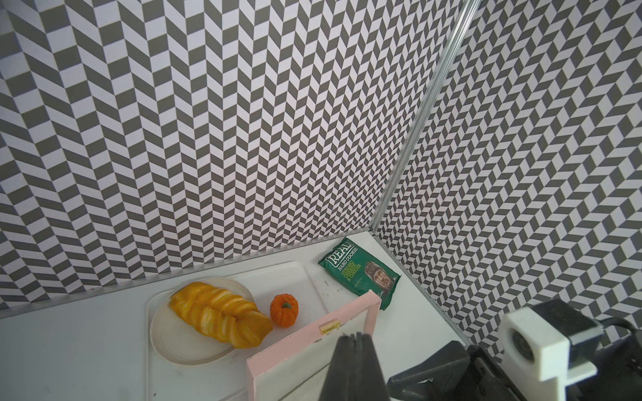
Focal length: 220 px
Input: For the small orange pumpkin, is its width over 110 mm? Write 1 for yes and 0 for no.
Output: 0
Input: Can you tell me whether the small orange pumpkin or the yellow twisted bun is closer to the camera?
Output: The yellow twisted bun
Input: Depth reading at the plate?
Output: 480 mm
